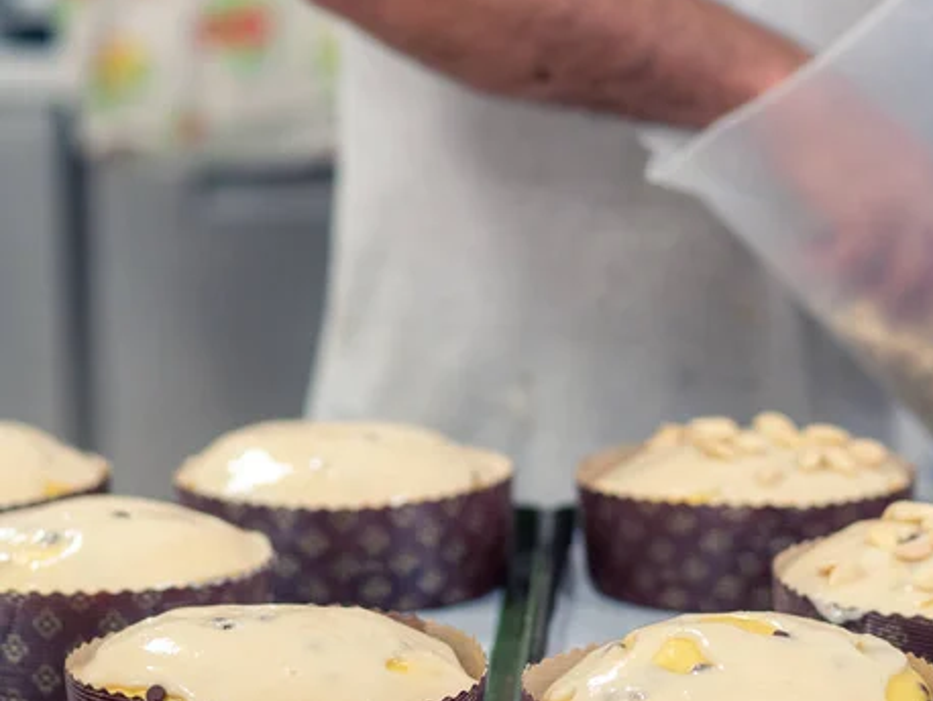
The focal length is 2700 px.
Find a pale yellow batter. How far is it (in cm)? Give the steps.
Pixel: (276, 661)
Edges: (80, 657), (471, 677)
Size in pixels = sqrt((471 - 80)^2 + (677 - 657)^2) = 392 px
Physical size ≈ 17.4 cm
Distance = focal length * physical size / size in pixels = 2700 * 17.4 / 392 = 119.8 cm
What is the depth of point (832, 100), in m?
1.594
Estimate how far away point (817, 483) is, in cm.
160.6
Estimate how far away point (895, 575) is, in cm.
138.9
